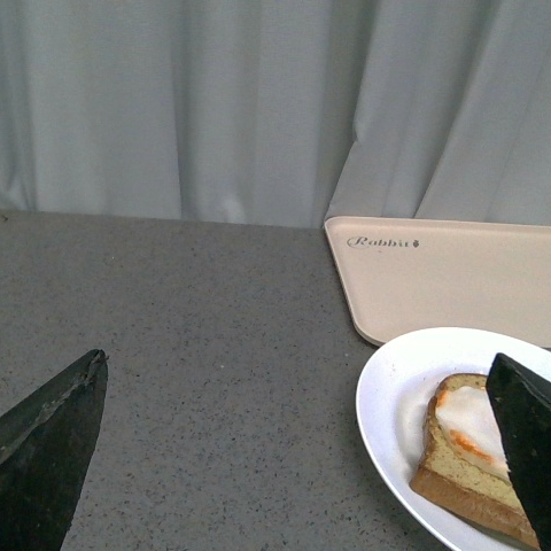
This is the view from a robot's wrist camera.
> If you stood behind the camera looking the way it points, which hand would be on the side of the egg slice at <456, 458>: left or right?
right
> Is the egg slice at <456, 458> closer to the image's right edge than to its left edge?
yes
